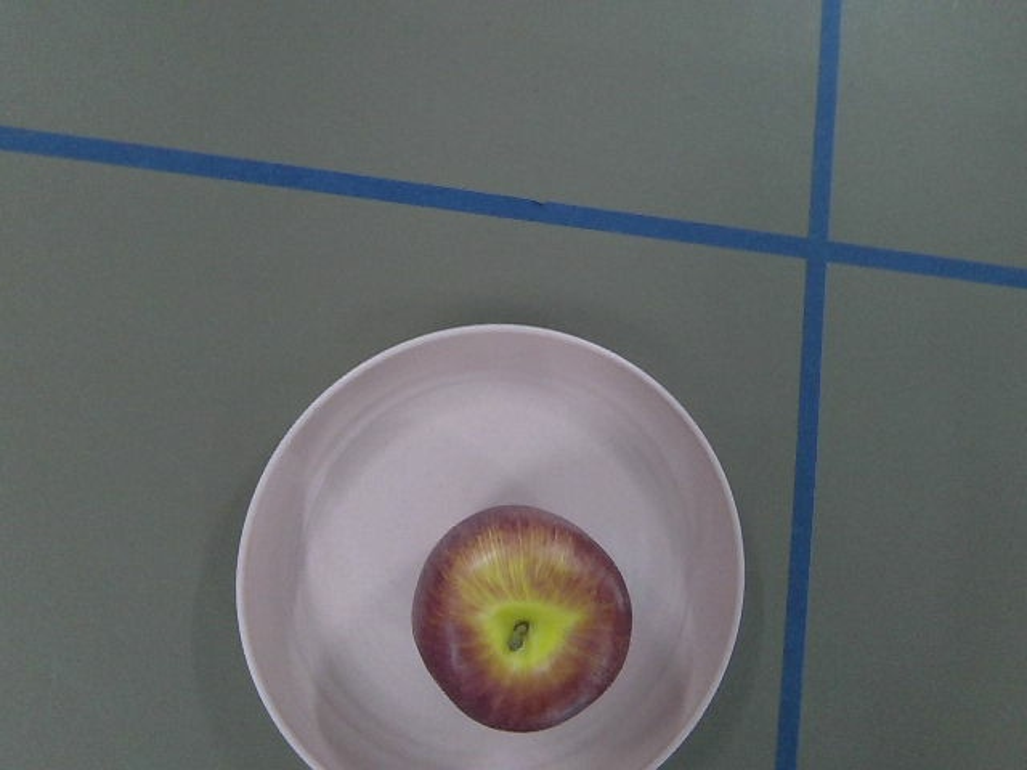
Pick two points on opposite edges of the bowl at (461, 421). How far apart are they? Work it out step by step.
Actual size ≈ 19.9 cm
Opposite edges: (241, 547), (742, 547)
Size in pixels = 742 − 241 = 501 px
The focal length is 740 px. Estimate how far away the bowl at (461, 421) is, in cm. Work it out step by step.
Depth = focal length × actual size / size in pixels = 740 × 19.9 / 501 = 29.4 cm
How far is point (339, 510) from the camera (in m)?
0.308
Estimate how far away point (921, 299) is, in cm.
35.8
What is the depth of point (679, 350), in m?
0.338
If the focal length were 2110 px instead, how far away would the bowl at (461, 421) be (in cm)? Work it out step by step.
Depth = focal length × actual size / size in pixels = 2110 × 19.9 / 501 = 83.8 cm
